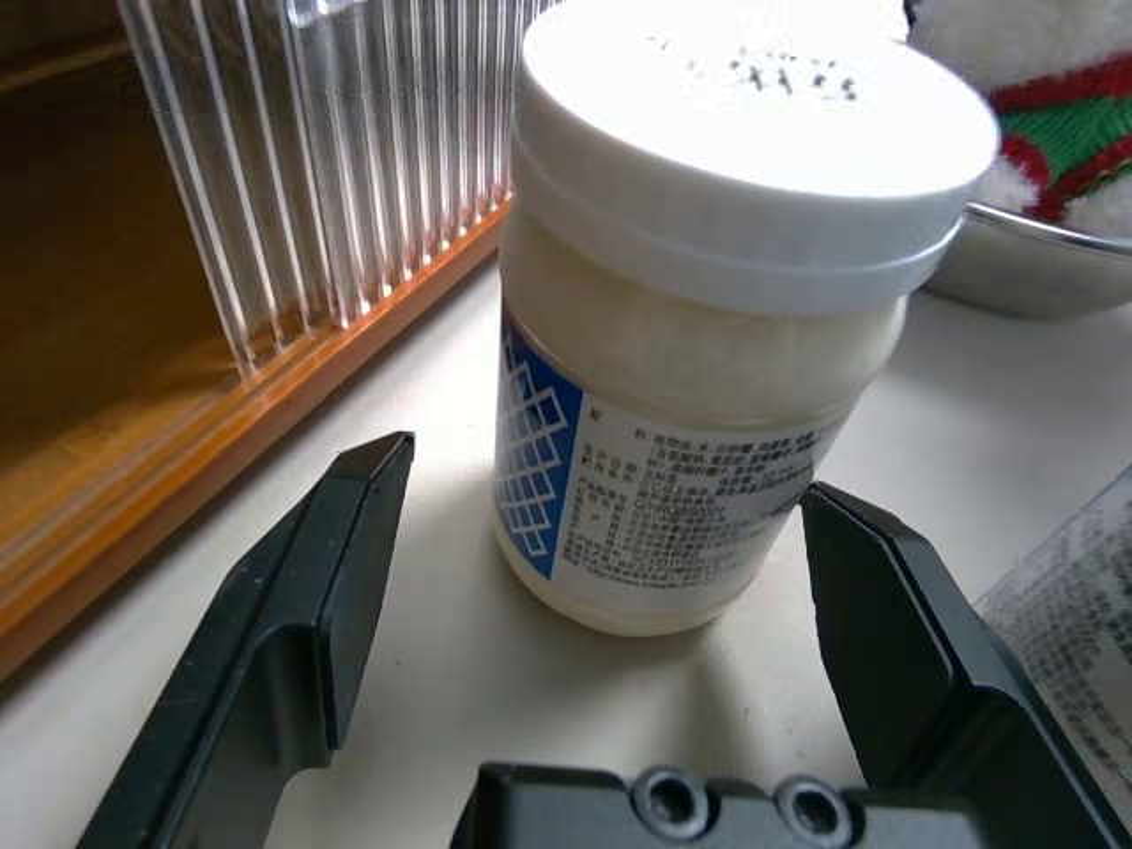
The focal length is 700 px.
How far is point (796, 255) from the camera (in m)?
0.069
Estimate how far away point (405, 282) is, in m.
0.173
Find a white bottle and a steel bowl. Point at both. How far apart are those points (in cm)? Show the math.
White bottle: pixel (740, 190), depth ≈ 6.5 cm
Steel bowl: pixel (1028, 260), depth ≈ 19.1 cm
Offset across the image ≈ 11.4 cm
Depth offset = 19.1 - 6.5 = 12.6 cm
Straight-line distance = √(offset across the image² + depth offset²) = √(11.4² + 12.6²) = 17.0 cm
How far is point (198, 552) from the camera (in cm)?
13.5
